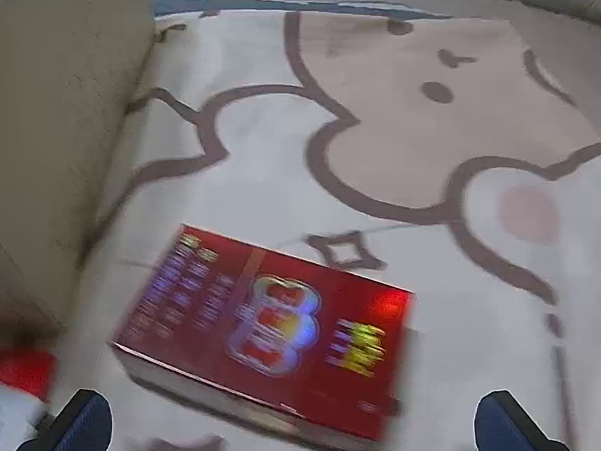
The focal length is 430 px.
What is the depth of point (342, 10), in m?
0.365
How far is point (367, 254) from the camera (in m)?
0.182
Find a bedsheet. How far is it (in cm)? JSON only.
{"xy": [421, 157], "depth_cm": 22.7}
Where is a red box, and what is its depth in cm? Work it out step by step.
Pixel: (290, 346)
Edge pixels: (138, 300), (394, 377)
Span in the image = √((394 − 138)² + (377 − 300)²) = 267 px
True span ≈ 8.5 cm
Depth = focal length × true span / span in the image = 430 × 8.5 / 267 = 13.7 cm
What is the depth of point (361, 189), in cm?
20.7
